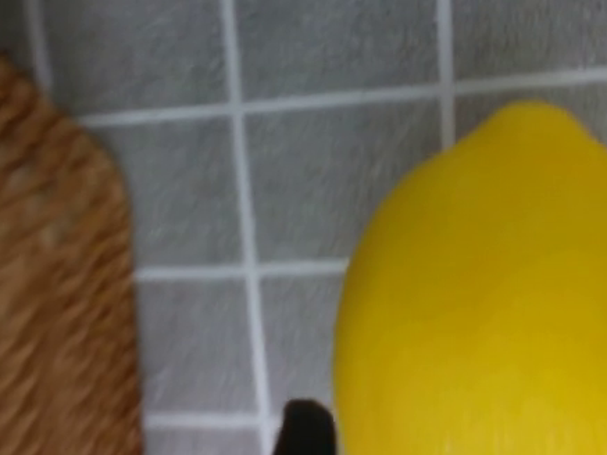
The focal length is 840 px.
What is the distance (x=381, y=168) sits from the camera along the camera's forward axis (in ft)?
0.71

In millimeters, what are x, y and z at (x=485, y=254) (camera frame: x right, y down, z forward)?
(32, 5, 149)

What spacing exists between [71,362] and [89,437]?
0.02 metres

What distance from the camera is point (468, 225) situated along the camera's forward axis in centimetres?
15.2

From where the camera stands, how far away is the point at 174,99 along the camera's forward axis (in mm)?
223

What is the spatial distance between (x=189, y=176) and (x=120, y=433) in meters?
0.07

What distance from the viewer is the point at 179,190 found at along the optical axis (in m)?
0.23

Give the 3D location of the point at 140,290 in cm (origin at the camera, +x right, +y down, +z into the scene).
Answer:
(-4.5, 1.8, 23.3)

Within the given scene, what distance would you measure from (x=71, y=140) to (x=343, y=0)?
7.6cm

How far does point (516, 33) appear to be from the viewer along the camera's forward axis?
8.05 inches

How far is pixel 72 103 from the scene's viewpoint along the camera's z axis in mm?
226

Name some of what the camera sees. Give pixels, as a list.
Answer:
- lemon (513, 333)

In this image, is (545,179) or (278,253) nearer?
(545,179)

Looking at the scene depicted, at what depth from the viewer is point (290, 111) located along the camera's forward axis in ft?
0.72

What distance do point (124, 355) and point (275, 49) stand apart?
90 mm

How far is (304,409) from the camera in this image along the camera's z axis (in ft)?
0.37
